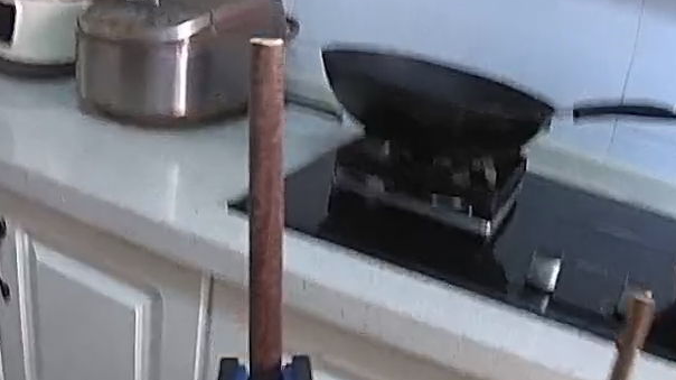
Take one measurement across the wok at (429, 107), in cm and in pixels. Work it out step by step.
Actual size: about 25.1 cm
Edge pixels: (328, 80), (533, 136)
Size in pixels = sqrt((533 - 328)^2 + (136 - 80)^2) = 213 px
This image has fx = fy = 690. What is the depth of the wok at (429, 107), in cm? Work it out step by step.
Distance = focal length * actual size / size in pixels = 690 * 25.1 / 213 = 81.3 cm
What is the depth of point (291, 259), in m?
0.685
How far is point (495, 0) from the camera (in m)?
1.047
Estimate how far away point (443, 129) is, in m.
0.755
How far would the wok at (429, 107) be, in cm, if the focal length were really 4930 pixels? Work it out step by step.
Distance = focal length * actual size / size in pixels = 4930 * 25.1 / 213 = 581.0 cm
